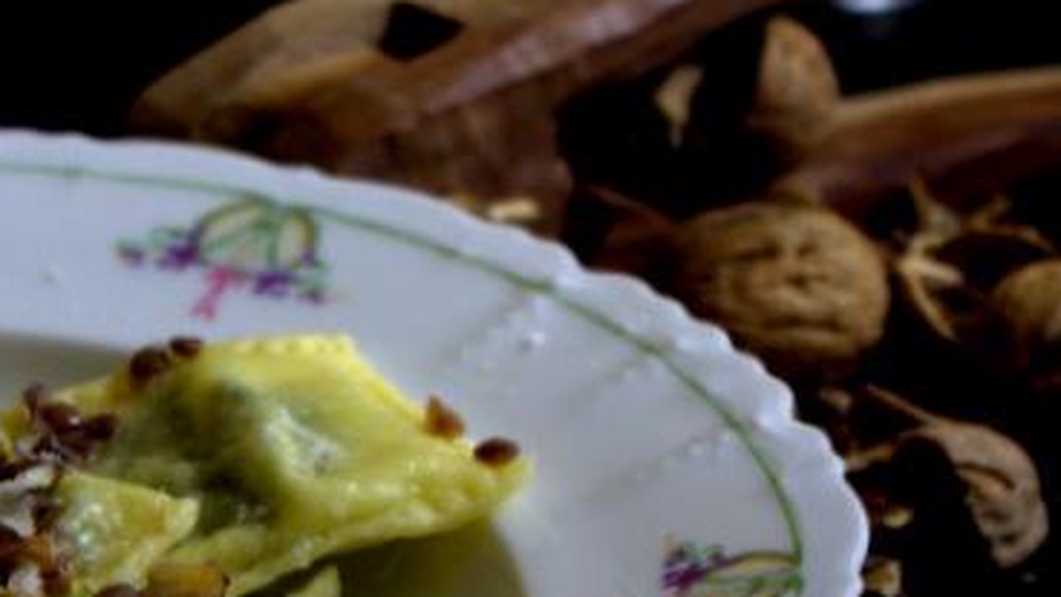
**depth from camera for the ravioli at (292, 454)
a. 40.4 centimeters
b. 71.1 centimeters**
b.

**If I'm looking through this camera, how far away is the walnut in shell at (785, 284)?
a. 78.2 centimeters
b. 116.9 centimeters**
a.

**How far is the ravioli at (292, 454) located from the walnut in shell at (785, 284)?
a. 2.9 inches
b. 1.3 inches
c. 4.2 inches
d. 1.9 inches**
c.

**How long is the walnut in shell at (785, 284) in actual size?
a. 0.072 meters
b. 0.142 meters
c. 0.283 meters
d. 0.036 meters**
d.

